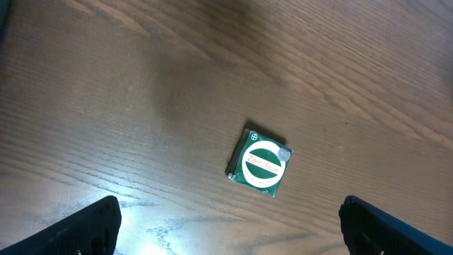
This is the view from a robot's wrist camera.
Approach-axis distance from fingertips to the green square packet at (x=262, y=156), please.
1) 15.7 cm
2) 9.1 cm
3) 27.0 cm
1
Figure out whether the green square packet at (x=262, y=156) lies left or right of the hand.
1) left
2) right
2
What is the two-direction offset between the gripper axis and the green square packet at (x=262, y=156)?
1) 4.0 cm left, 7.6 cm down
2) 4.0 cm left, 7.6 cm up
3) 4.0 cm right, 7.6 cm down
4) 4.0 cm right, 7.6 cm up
3
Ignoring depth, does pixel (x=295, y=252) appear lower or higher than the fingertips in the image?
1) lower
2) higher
1
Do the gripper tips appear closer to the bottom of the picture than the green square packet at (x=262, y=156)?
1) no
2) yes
2
